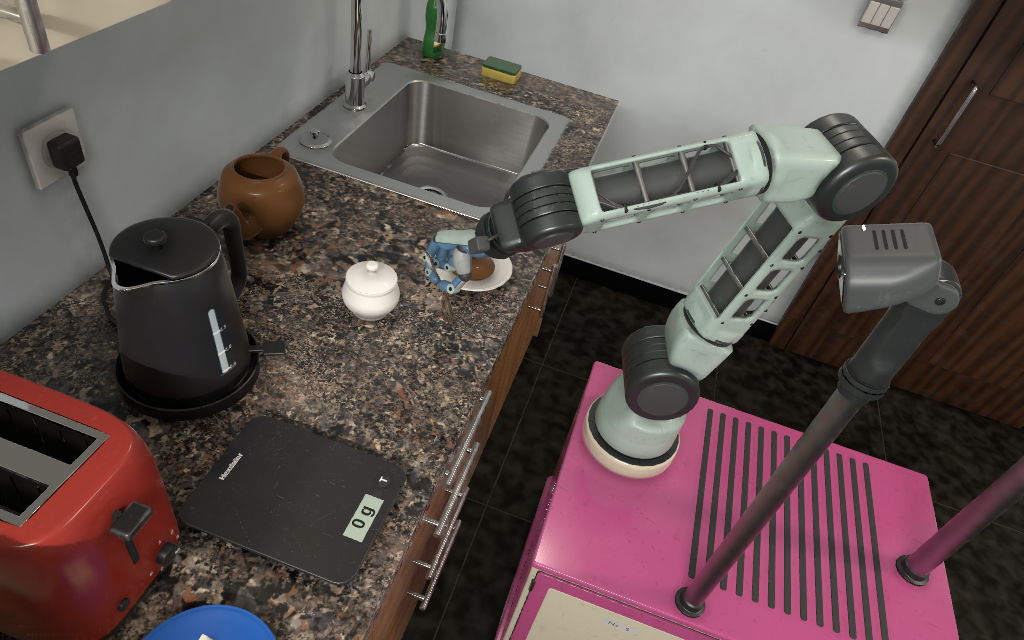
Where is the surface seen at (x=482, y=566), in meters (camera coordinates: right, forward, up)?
(-0.077, 1.787, -0.643)

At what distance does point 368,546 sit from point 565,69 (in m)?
1.856

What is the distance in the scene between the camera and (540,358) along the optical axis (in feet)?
7.815

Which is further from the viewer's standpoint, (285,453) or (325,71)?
(325,71)

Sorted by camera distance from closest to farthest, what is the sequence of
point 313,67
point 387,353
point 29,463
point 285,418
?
point 29,463
point 285,418
point 387,353
point 313,67

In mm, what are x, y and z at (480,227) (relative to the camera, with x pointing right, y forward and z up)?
(-41, 890, 120)

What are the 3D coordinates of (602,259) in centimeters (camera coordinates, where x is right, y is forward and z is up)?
(35.3, 267.5, 23.6)

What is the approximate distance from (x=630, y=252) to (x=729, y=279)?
1.564 metres

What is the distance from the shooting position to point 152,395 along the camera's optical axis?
0.872 m

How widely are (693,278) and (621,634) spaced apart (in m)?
1.649

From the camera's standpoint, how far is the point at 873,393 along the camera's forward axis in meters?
0.745

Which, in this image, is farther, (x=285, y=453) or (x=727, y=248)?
(x=727, y=248)

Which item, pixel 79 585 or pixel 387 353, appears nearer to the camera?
pixel 79 585

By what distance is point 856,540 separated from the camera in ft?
4.247

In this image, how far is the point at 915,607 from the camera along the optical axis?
121.2 centimetres

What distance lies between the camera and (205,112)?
46.55 inches

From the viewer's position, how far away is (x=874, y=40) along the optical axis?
6.371 ft

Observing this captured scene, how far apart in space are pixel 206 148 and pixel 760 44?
1.605 meters

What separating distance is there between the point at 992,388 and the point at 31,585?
2858mm

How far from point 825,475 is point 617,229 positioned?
1.368 meters

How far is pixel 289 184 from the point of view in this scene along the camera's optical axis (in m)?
1.133

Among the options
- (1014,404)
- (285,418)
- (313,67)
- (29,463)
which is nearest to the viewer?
(29,463)

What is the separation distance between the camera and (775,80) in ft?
6.841
